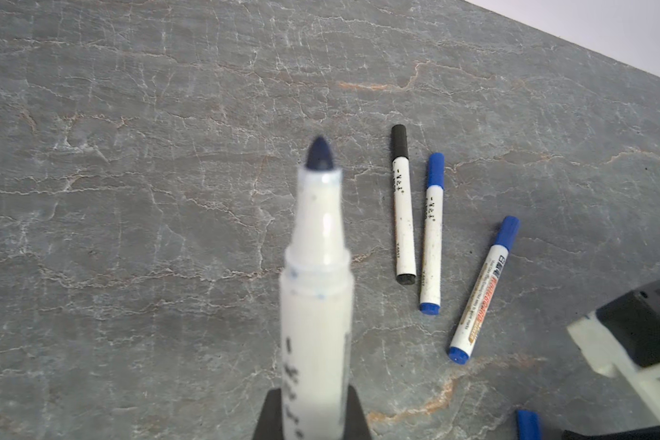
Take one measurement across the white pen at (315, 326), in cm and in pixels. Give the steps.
Real size ~ 1.3 cm
Edge pixels: (281, 327), (350, 326)
Apparent size = sqrt((350 - 281)**2 + (327 - 326)**2) = 69 px
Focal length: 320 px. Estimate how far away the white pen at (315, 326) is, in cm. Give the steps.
Distance = focal length * real size / apparent size = 320 * 1.3 / 69 = 6.0 cm
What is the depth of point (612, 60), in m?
0.457
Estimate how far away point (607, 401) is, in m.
0.263
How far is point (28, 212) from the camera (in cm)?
20.6
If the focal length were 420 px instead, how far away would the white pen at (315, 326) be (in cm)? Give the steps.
Distance = focal length * real size / apparent size = 420 * 1.3 / 69 = 7.9 cm
